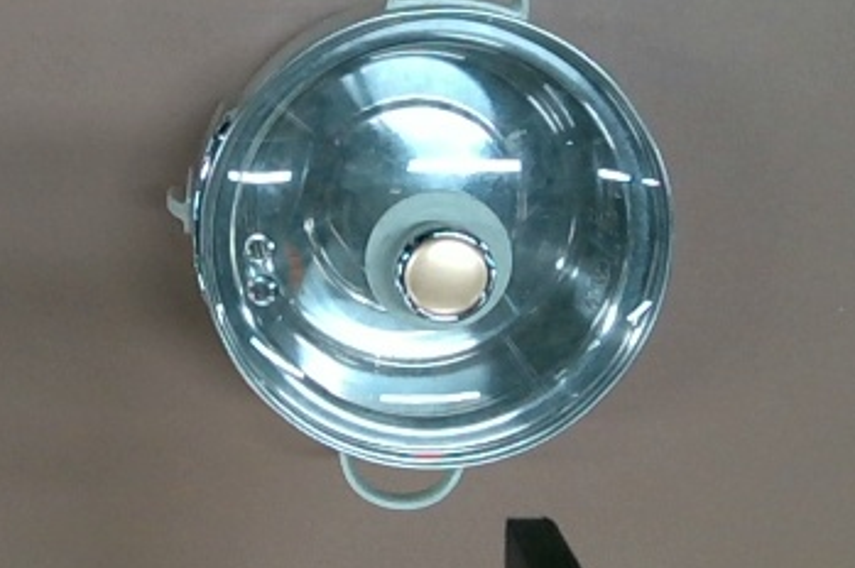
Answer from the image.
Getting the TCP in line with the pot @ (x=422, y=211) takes 0.076 m to the right and 0.018 m up.
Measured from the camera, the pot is 0.448 m away.
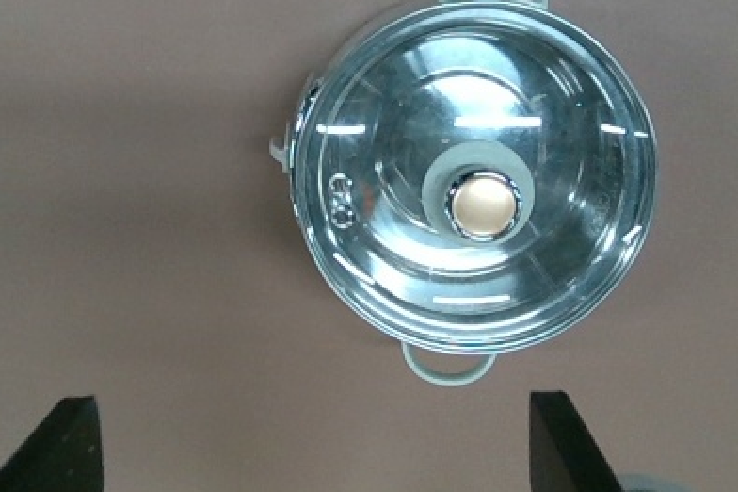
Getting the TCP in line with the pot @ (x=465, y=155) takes 0.077 m to the right and 0.017 m up.
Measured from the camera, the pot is 0.452 m away.
